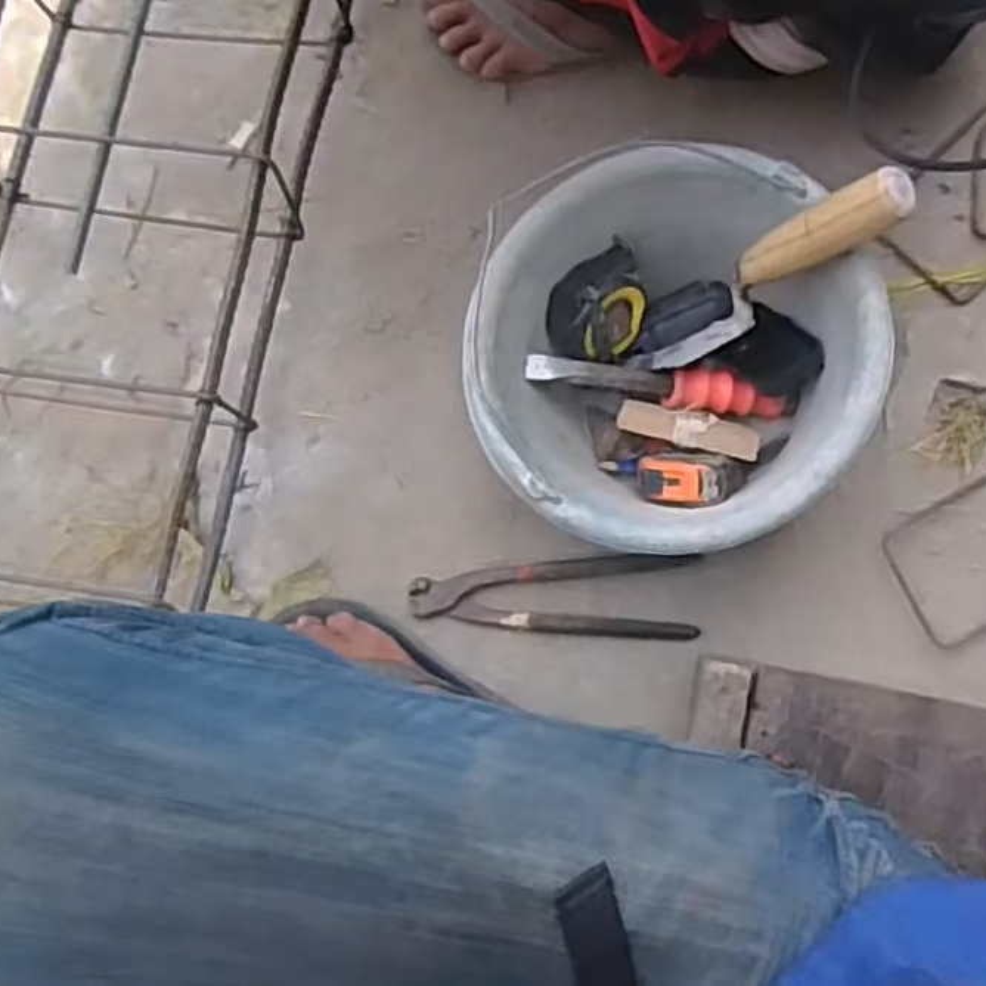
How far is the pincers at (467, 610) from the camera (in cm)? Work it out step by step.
Edge pixels: (408, 586), (700, 633)
Actual size: about 22.9 cm
Size in pixels = sqrt((700 - 408)^2 + (633 - 586)^2) = 296 px
Focal length: about 1010 px
Distance from the camera = focal length * actual size / size in pixels = 1010 * 22.9 / 296 = 78.1 cm
